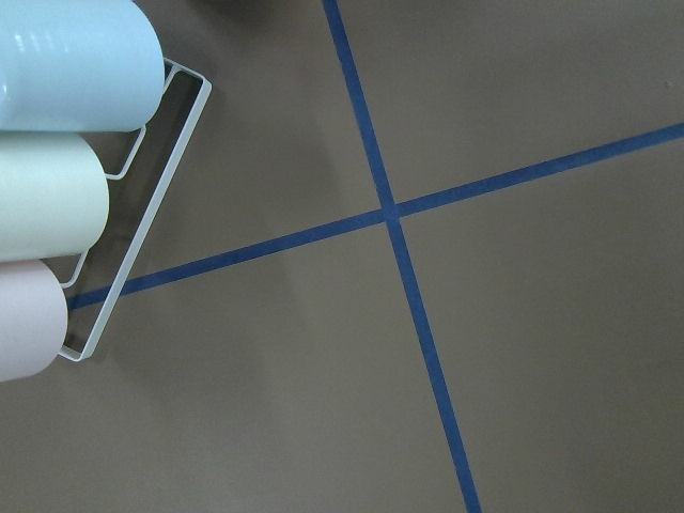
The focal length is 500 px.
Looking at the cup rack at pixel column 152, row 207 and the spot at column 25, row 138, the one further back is the cup rack at pixel column 152, row 207.
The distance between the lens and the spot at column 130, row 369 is 36.9 cm.
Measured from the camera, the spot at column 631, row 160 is 34.0 cm away.
